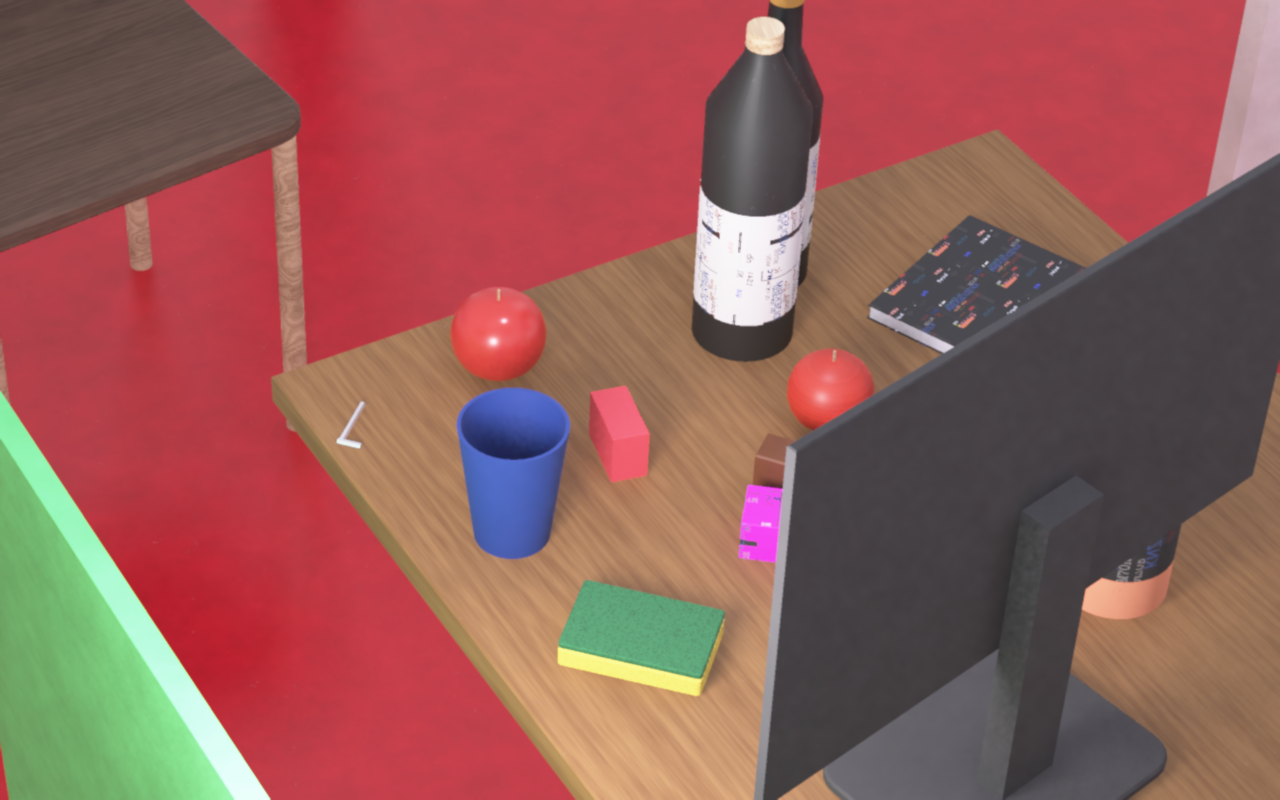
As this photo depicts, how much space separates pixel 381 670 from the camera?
3274 millimetres

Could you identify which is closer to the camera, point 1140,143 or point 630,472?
point 630,472

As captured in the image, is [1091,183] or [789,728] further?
[1091,183]

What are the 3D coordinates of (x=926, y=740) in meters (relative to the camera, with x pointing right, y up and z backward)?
(0.212, -0.252, -2.179)

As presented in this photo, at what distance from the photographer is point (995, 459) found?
1.91 metres

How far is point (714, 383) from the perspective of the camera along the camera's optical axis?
8.183 ft

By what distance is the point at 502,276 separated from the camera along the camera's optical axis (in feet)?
12.51

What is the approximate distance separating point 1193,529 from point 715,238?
457mm

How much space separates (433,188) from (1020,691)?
6.645ft

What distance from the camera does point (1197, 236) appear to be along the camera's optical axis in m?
1.95

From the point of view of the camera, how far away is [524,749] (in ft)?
10.47

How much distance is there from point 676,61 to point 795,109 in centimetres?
184.7

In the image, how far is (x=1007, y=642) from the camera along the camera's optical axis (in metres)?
2.05

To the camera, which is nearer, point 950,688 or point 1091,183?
point 950,688

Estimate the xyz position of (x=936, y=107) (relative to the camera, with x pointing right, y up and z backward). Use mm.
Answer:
(416, 411, -4139)

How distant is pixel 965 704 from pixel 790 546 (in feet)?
1.54

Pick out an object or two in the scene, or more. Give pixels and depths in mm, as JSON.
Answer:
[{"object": "bottle", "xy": [752, 202], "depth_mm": 2406}, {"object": "hex key", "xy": [349, 428], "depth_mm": 2427}]

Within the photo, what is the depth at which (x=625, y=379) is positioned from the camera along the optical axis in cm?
249.4
